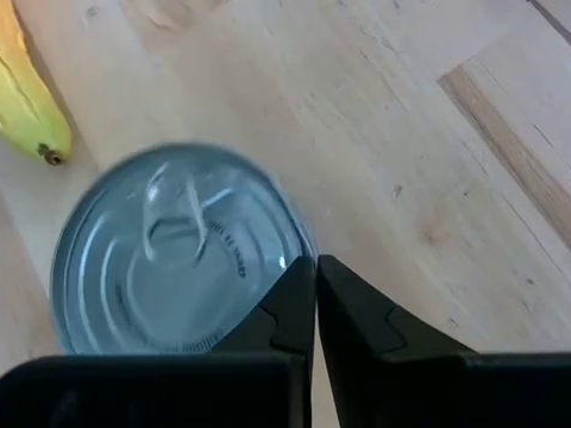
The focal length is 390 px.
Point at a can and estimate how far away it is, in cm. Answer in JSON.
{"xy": [186, 237], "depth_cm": 13.7}
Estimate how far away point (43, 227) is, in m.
0.165
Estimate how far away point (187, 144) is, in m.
0.140
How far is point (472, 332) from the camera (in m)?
0.128
